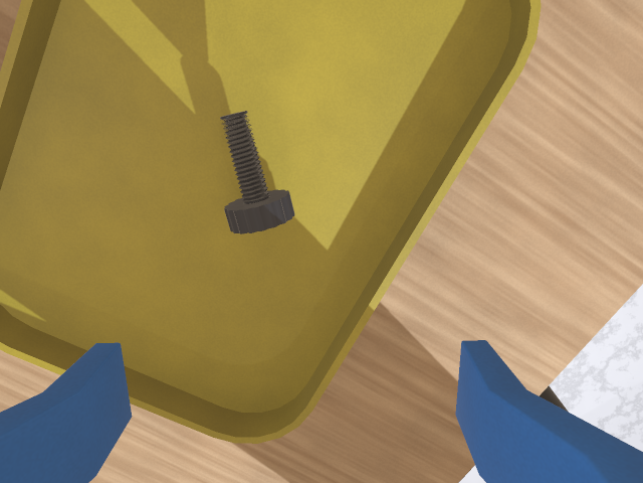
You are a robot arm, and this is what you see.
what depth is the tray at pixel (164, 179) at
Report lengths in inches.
That's 7.2 inches.
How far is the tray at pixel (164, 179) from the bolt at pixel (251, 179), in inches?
Approximately 1.5 inches.
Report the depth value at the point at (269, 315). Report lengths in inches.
Somewhere near 7.9 inches.
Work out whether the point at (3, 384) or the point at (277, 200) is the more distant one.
the point at (3, 384)
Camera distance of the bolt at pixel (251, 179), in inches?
I'd estimate 6.5 inches.
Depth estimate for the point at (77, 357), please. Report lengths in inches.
Its depth is about 7.8 inches.
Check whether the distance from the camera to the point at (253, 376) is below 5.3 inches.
No
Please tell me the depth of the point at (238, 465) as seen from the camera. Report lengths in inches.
The camera is 9.0 inches from the point at (238, 465).
